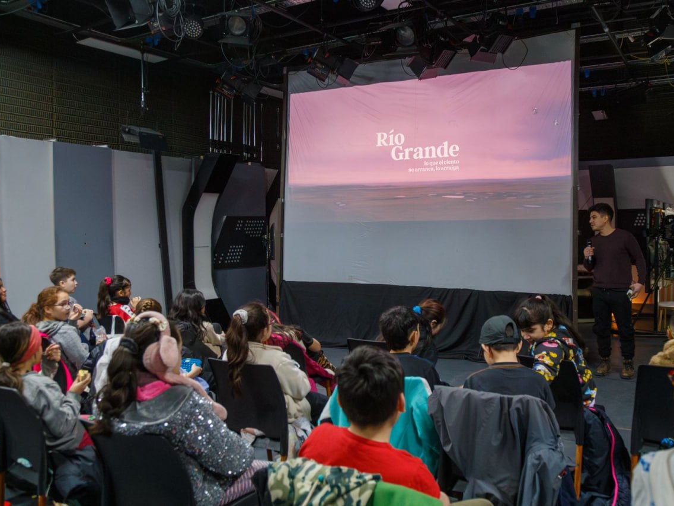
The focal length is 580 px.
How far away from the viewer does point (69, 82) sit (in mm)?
7151

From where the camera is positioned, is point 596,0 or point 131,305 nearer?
point 131,305

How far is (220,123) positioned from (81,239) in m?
3.22

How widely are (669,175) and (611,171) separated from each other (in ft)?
2.61

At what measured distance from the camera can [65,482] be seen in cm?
259

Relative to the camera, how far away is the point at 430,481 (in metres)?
1.49

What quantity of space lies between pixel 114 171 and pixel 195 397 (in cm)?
576

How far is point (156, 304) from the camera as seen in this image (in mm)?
3521

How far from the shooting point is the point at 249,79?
759 cm

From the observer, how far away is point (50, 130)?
22.8 ft

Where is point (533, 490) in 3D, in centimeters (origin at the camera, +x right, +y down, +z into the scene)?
(69, 83, 203)

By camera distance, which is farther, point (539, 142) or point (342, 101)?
point (342, 101)

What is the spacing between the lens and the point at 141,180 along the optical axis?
749 cm

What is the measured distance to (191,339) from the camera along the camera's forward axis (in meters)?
3.60

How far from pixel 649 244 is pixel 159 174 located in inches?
243

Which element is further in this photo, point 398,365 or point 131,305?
point 131,305

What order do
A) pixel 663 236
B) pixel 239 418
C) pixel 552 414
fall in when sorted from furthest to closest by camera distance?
pixel 663 236 > pixel 239 418 > pixel 552 414

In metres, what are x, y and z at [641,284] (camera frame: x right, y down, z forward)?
(2.76, 0.28, 5.19)

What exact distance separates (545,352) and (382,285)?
13.2 feet

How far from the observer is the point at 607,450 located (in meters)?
2.74

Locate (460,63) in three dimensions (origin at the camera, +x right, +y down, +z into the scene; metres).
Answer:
(1.38, -2.11, 6.45)

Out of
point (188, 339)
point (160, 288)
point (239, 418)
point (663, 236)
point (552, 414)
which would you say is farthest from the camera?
point (160, 288)

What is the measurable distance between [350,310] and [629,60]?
5067 millimetres
